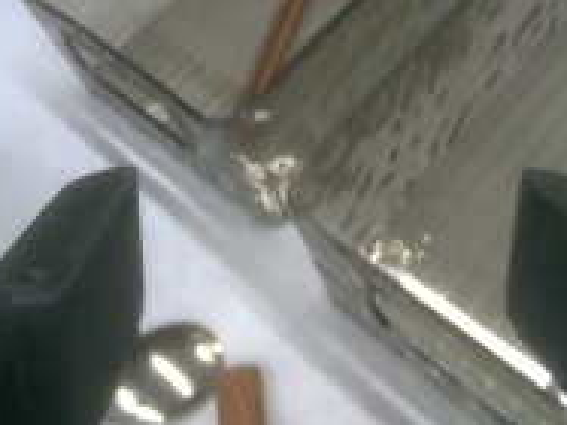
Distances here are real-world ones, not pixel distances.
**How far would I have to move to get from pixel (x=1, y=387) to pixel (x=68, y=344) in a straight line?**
8 millimeters

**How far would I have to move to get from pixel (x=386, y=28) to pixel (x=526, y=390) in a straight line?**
147 millimeters

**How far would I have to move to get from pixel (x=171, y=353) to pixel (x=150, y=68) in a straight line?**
156 millimeters

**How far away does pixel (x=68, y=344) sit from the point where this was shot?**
69 millimeters

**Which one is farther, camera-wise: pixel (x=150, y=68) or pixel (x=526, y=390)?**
pixel (x=150, y=68)

